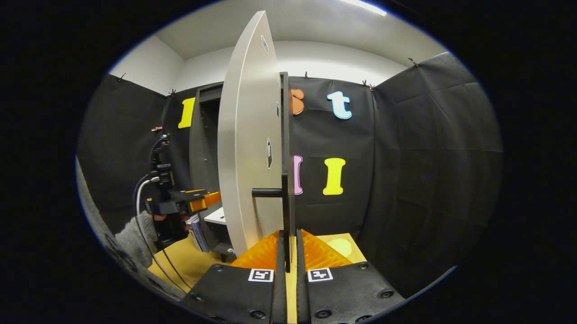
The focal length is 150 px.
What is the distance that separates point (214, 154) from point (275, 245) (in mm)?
634

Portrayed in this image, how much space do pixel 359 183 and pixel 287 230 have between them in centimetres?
99.5

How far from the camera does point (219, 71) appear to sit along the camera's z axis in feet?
3.074

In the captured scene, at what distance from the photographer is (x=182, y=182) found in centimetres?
89.2

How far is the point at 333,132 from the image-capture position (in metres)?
0.939

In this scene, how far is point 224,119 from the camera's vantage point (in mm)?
96

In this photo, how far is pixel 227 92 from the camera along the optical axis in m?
0.094

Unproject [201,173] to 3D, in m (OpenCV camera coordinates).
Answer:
(-0.363, 0.040, 0.515)

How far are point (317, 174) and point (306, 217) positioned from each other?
1.181 ft

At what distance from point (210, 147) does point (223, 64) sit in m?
1.100

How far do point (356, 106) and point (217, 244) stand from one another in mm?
1330

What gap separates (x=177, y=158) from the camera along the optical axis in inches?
34.77

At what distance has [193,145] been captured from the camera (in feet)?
1.525

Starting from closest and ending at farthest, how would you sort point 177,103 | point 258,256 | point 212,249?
point 258,256 → point 212,249 → point 177,103

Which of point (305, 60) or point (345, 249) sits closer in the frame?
point (345, 249)

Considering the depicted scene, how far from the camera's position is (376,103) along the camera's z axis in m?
0.883

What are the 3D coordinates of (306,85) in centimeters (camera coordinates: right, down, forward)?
(12.6, -66.9, 91.2)

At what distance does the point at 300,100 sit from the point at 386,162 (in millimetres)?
772

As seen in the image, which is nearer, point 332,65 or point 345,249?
point 345,249

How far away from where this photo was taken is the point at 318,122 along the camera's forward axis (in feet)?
3.061

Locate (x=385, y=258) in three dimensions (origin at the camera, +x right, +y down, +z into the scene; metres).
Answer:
(0.680, 0.751, 0.648)

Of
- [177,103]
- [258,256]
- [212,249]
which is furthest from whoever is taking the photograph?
[177,103]

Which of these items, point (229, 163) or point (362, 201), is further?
point (362, 201)
